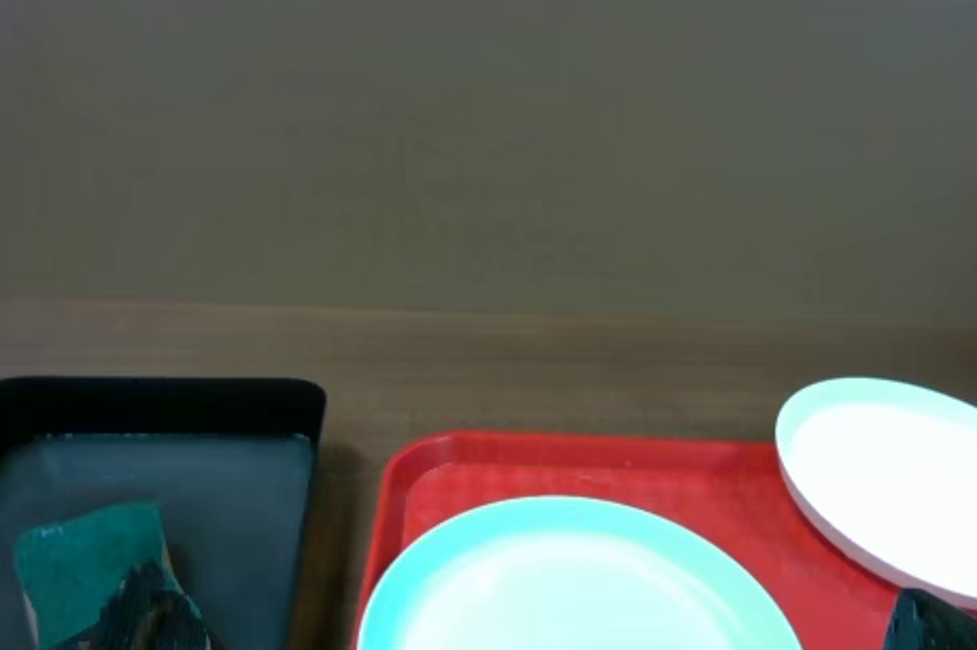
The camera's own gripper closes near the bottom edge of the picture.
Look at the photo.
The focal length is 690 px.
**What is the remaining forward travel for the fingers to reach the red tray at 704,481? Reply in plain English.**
To be level with the red tray at 704,481, the gripper must still advance 28.7 centimetres.

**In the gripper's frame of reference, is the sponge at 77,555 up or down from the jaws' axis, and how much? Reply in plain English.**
The up/down offset of the sponge at 77,555 from the tool axis, in the gripper's frame, is 11.6 centimetres down.

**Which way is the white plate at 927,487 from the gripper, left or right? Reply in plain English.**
In the photo, the white plate at 927,487 is found to the right of the gripper.

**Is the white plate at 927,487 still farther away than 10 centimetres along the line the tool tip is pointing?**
yes

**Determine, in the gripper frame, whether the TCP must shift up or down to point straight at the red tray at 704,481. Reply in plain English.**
To aim directly at the red tray at 704,481, the end effector must shift, in its own frame, down.

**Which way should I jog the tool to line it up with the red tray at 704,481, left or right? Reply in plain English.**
Horizontally, the red tray at 704,481 is offset from the gripper to the right.

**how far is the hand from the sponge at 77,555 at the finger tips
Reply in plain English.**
Right now, the sponge at 77,555 is 27.0 centimetres from the gripper tips.

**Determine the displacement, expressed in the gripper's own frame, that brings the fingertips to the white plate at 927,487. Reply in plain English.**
The TCP reaches the white plate at 927,487 after a tool-frame translation of 24.3 centimetres right, 17.8 centimetres down and 29.1 centimetres forward.

